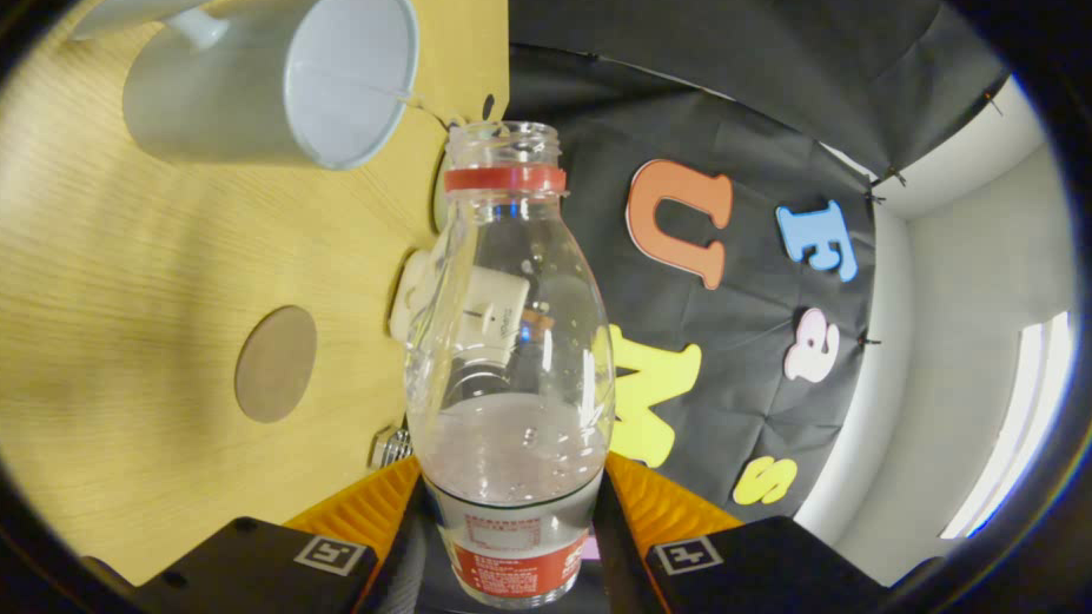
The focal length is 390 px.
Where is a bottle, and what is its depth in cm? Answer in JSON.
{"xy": [508, 338], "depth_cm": 9.2}
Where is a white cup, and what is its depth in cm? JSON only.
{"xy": [267, 81], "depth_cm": 5.6}
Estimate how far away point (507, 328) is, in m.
0.09
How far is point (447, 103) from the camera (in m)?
0.49
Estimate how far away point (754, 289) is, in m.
0.90
